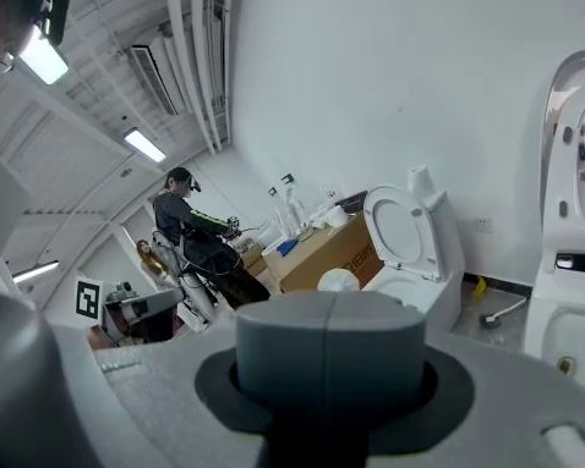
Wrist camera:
Q1. Find the distance between the spot at pixel column 175, row 150 and the spot at pixel column 318, row 258. In m, please.
A1. 4.19 meters

Q2. Quick one: the spot at pixel column 196, row 155 nearer the lens than the spot at pixel column 175, row 150?
A2. No

Q3. What's the as-the-crow-flies distance from the spot at pixel column 181, row 93 to the spot at pixel column 262, row 226 (m)?
A3. 2.90 meters

